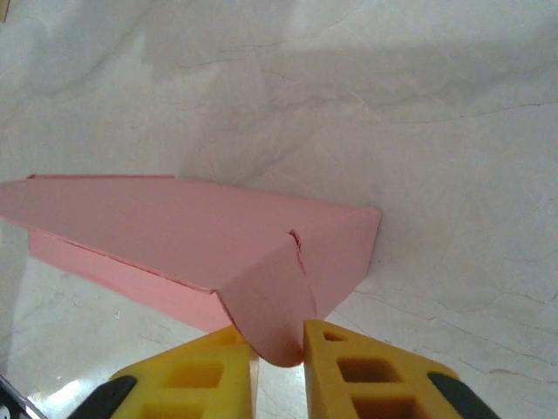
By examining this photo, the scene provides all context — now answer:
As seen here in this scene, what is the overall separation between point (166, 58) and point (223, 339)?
251mm

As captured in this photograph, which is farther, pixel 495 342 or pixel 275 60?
pixel 275 60

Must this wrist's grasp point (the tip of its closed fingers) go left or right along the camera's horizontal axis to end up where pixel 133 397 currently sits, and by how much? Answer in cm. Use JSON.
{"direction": "left", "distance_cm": 2.5}

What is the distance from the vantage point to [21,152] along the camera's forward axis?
0.387 metres

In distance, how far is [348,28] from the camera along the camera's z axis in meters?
0.195

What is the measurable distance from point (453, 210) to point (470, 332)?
0.062 metres

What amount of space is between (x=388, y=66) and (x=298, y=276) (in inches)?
5.44

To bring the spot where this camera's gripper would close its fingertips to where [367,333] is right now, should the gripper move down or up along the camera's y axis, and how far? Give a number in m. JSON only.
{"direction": "down", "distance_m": 0.036}

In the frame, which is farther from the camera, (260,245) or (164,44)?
(164,44)

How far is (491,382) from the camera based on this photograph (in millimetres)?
167

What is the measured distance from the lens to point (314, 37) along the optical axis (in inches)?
8.10

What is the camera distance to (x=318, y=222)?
0.429 ft

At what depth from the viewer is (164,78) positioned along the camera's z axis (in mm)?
270

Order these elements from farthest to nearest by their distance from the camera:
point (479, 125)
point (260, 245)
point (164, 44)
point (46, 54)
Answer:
point (46, 54) > point (164, 44) > point (479, 125) > point (260, 245)

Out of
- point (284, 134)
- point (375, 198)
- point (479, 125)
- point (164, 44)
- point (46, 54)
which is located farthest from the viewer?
point (46, 54)

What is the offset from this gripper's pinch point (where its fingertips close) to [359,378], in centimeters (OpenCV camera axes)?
(1.7, 0.1, -2.0)

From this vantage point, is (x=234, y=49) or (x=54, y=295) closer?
(x=234, y=49)

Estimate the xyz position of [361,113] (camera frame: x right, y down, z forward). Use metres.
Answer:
(0.049, -0.055, 0.194)

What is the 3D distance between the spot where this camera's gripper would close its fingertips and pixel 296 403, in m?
0.159

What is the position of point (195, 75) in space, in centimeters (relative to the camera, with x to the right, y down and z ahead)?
(-5.9, -10.0, 25.3)

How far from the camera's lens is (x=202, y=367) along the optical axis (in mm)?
72

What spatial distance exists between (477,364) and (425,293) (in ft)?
0.134

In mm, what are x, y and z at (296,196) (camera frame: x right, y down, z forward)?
(14, -9, 215)

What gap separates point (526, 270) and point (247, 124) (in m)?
0.177

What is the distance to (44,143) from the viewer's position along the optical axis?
0.360 meters

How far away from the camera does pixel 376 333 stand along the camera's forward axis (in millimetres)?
195

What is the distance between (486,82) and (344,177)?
0.083 metres
